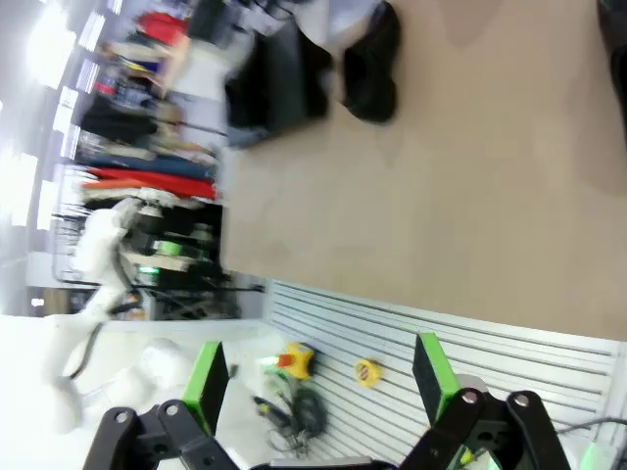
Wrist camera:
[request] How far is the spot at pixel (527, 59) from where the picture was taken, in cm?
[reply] around 37.3 cm
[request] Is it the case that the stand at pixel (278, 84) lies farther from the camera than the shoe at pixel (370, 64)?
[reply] yes
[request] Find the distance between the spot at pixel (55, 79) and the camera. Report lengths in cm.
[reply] around 330.9 cm
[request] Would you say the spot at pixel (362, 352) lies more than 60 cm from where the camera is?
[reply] yes
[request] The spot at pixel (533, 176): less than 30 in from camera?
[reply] yes
